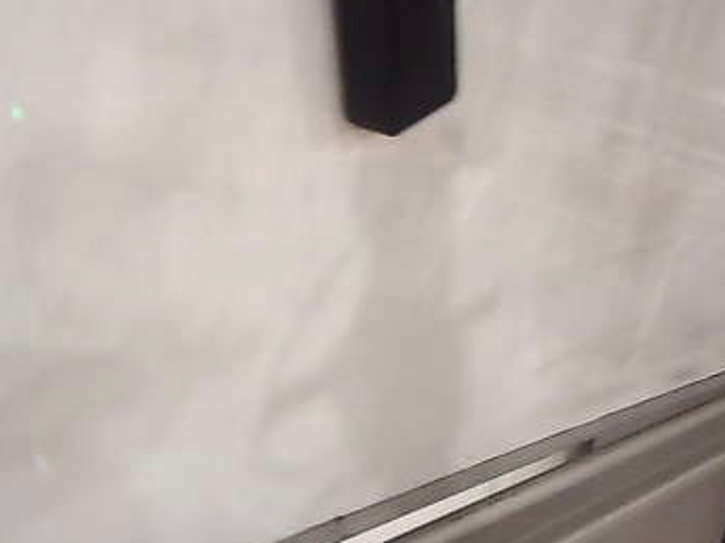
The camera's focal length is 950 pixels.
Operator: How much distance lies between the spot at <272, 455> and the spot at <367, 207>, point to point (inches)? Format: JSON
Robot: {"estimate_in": 5.5}
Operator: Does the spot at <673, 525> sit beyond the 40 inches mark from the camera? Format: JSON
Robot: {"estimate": true}
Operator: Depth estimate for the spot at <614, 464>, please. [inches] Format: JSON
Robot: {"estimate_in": 30.1}
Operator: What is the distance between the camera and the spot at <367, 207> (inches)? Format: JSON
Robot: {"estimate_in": 18.5}
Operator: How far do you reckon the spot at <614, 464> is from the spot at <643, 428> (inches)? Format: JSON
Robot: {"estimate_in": 4.2}
